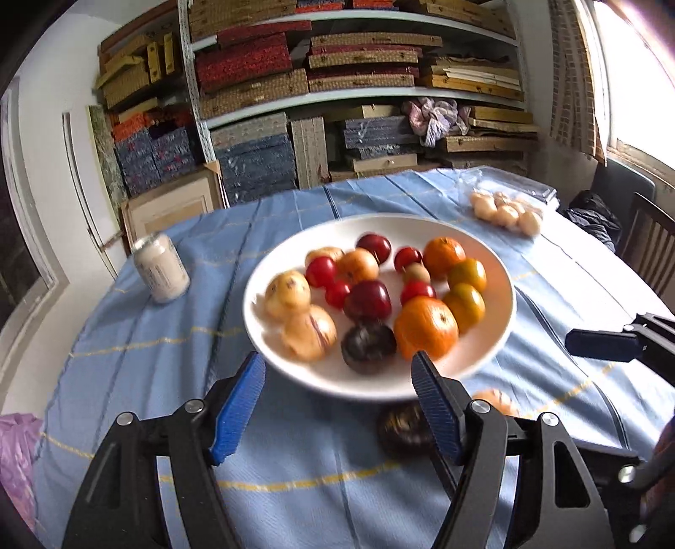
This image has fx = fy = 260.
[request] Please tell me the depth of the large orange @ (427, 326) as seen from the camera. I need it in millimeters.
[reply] I'd estimate 162 millimeters.
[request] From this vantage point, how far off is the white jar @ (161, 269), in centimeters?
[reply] It's 28.3 centimeters away.
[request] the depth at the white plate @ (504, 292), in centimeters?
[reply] Around 20.0 centimeters.
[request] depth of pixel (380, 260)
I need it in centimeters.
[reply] Looks like 27.2 centimeters.
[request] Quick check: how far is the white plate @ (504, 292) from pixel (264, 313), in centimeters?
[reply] 22.0 centimeters or so.
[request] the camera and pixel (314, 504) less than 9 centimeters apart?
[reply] Nope.
